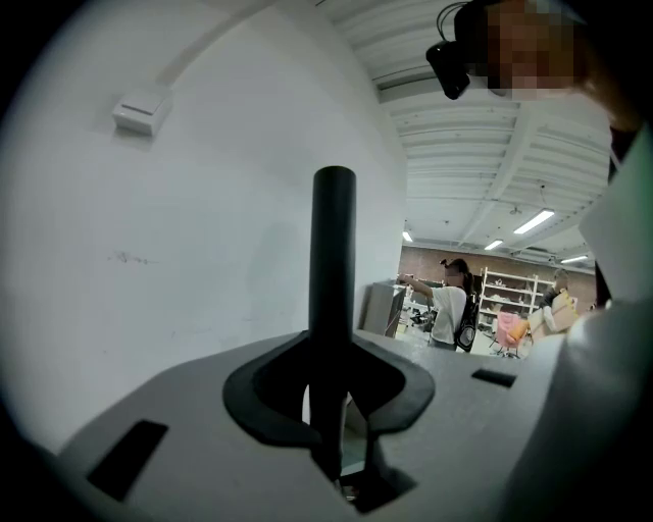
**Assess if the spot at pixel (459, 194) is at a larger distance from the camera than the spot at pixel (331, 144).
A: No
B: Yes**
B

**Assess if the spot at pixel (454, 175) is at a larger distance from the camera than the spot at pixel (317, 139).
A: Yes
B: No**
A

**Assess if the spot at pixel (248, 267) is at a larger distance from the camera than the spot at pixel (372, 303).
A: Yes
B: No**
B

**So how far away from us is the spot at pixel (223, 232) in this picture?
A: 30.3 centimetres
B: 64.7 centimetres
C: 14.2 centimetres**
A

